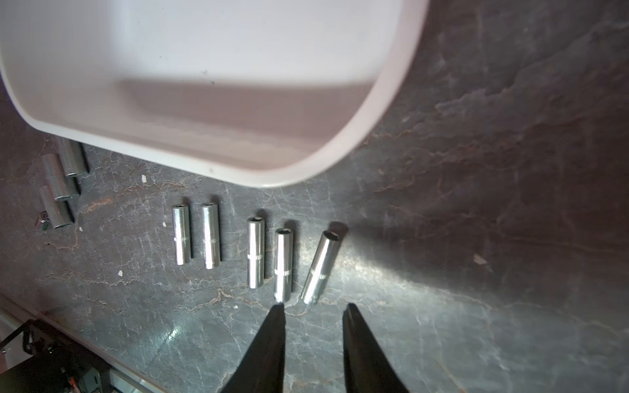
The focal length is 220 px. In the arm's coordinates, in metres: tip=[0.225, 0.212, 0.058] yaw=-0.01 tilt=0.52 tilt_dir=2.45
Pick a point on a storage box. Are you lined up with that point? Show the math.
Storage box: pixel (374, 112)
Spot straight below the gripper: (343, 268)
Offset right in the picture: about 0.025 m
Offset up in the picture: about 0.075 m
Picture right, in the arm's axes = (cos(yaw), sin(yaw)) = (cos(-0.01), sin(-0.01)) = (1.000, -0.010)
Picture up, in the arm's axes = (-sin(yaw), cos(yaw)) = (0.010, 1.000)
Move = offset right * picture right + offset up * picture up = 0.025 * (1.000, -0.010) + 0.075 * (0.010, 1.000) = (0.026, 0.075) m
Target = tip + move = (0.225, 0.212) + (0.026, 0.075) = (0.251, 0.287) m
Distance to move = sqrt(0.026^2 + 0.075^2) = 0.079 m
Lined up (within 0.02 m)? 0.079 >= 0.02, so no
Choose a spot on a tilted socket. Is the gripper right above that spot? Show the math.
Tilted socket: pixel (321, 267)
Spot straight below the gripper: (343, 268)
Offset right in the picture: about -0.011 m
Offset up in the picture: about 0.003 m
Picture right, in the arm's axes = (cos(yaw), sin(yaw)) = (cos(-0.01), sin(-0.01)) = (1.000, -0.010)
Picture up, in the arm's axes = (-sin(yaw), cos(yaw)) = (0.010, 1.000)
Move = offset right * picture right + offset up * picture up = -0.011 * (1.000, -0.010) + 0.003 * (0.010, 1.000) = (-0.011, 0.003) m
Target = tip + move = (0.225, 0.212) + (-0.011, 0.003) = (0.214, 0.215) m
Distance to move = sqrt((-0.011)^2 + 0.003^2) = 0.011 m
Lined up (within 0.02 m)? 0.011 < 0.02, so yes
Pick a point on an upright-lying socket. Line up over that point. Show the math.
Upright-lying socket: pixel (282, 265)
Spot straight below the gripper: (343, 268)
Offset right in the picture: about -0.038 m
Offset up in the picture: about -0.001 m
Picture right, in the arm's axes = (cos(yaw), sin(yaw)) = (cos(-0.01), sin(-0.01)) = (1.000, -0.010)
Picture up, in the arm's axes = (-sin(yaw), cos(yaw)) = (0.010, 1.000)
Move = offset right * picture right + offset up * picture up = -0.038 * (1.000, -0.010) + (-0.001) * (0.010, 1.000) = (-0.038, -0.001) m
Target = tip + move = (0.225, 0.212) + (-0.038, -0.001) = (0.187, 0.211) m
Distance to move = sqrt((-0.038)^2 + (-0.001)^2) = 0.038 m
Lined up already (within 0.02 m)? 0.038 >= 0.02, so no
